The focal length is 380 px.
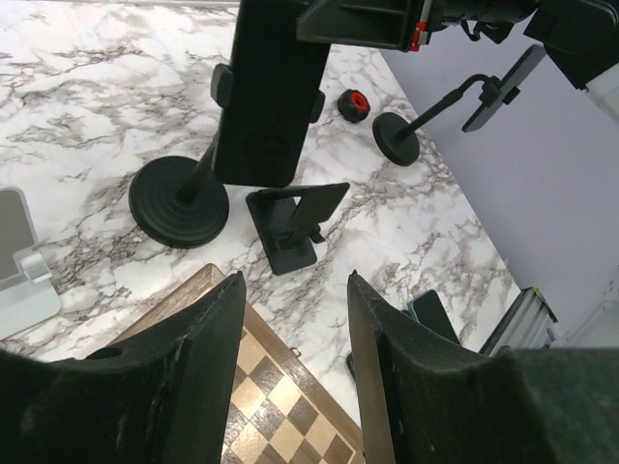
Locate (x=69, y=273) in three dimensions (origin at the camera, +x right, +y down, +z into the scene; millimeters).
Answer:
(-231, 35, 356)

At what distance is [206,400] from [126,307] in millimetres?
320

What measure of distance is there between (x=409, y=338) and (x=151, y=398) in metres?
0.05

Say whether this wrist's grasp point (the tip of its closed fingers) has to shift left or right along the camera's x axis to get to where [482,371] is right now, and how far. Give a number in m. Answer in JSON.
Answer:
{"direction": "right", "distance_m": 0.024}

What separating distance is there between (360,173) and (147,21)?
380mm

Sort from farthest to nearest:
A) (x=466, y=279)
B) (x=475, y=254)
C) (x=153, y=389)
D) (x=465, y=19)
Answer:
1. (x=475, y=254)
2. (x=466, y=279)
3. (x=465, y=19)
4. (x=153, y=389)

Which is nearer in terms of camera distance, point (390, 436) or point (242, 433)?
point (390, 436)

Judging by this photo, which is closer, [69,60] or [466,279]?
[69,60]

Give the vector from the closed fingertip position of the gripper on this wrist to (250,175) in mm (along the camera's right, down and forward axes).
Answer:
(-44, -69, 164)

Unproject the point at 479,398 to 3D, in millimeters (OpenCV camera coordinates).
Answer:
(18, 17, 40)

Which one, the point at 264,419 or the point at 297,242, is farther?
the point at 297,242

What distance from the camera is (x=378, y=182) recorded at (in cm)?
66.3

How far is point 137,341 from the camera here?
83 millimetres

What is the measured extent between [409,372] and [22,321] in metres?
0.37

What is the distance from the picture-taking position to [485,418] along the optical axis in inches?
1.54

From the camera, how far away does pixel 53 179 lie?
377 millimetres

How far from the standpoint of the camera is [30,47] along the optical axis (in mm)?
409

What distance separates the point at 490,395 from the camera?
0.04 m

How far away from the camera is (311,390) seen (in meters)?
0.43

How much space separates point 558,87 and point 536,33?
18.51 inches

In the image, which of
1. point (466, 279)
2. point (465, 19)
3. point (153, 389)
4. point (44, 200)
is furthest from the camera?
point (466, 279)

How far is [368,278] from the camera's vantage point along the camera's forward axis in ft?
1.86

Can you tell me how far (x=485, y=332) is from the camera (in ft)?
2.24

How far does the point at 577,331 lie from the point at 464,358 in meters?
0.93

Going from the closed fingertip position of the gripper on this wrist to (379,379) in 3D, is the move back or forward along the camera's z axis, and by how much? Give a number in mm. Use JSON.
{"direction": "back", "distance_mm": 70}

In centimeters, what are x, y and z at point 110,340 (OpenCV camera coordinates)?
(-19.1, 9.9, 35.6)

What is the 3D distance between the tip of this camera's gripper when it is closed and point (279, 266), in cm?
33.4
